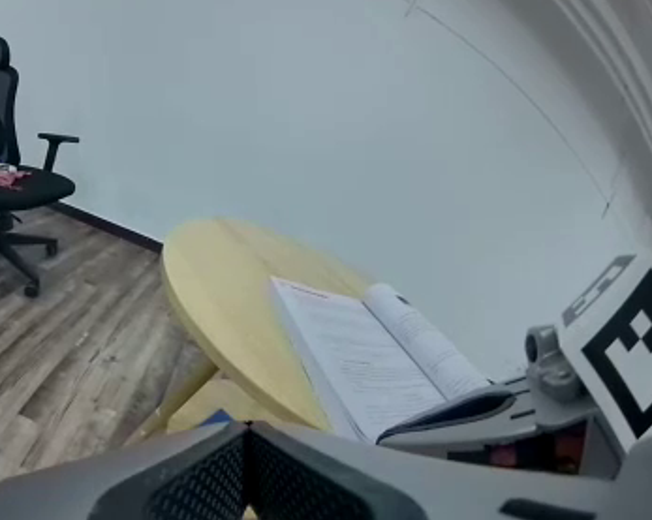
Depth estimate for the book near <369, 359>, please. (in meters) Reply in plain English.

Looking through the camera, the book near <369, 359> is about 0.31 meters away.

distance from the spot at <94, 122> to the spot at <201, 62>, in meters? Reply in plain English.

The Euclidean distance from the spot at <94, 122> to the spot at <201, 62> measures 0.76 meters.

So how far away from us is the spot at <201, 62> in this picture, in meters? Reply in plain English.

The range from the camera to the spot at <201, 62> is 1.37 meters.

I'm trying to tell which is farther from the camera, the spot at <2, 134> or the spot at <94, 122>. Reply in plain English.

In this photo, of the spot at <2, 134> and the spot at <94, 122>, the more distant one is the spot at <94, 122>.

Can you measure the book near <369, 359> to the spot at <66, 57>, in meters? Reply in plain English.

The book near <369, 359> and the spot at <66, 57> are 2.26 meters apart.

